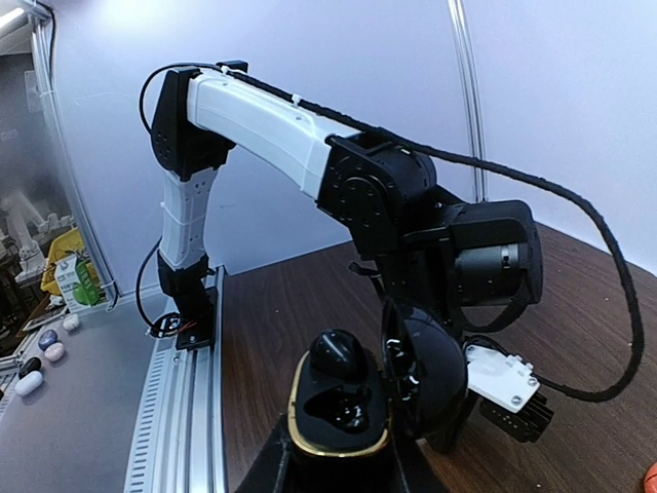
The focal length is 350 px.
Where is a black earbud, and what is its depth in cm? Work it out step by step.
Position in the image: (336, 349)
Endpoints: (310, 353), (363, 353)
Apparent size = 363 - 310 = 53 px
Actual size ~ 1.4 cm
Distance from the camera = focal length * actual size / apparent size = 350 * 1.4 / 53 = 9.2 cm
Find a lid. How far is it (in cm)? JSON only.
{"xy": [425, 367], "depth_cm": 7.8}
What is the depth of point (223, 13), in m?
0.609
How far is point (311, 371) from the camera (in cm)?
8.6
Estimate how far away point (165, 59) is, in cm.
61.0
